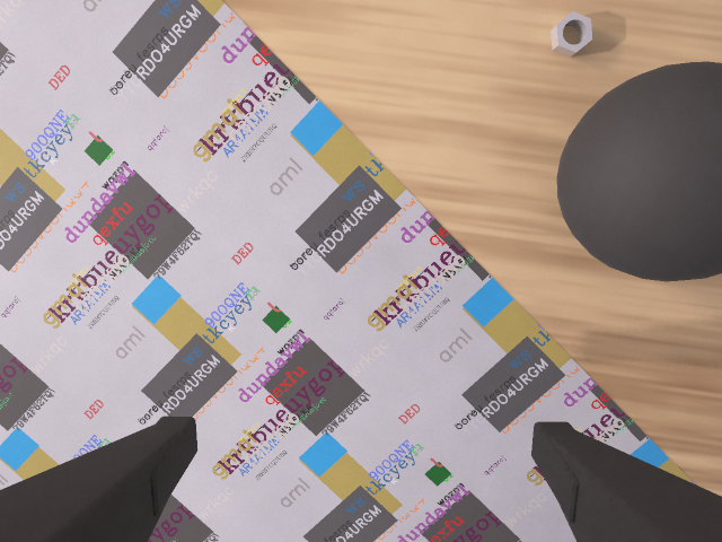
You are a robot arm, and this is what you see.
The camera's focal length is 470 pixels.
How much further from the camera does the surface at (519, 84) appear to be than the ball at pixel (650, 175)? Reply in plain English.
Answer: About 42 mm further away.
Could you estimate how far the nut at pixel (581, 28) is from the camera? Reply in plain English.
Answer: 135 mm.
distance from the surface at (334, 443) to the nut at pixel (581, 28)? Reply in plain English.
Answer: Roughly 151 mm.
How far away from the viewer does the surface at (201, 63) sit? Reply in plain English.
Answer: About 143 mm.
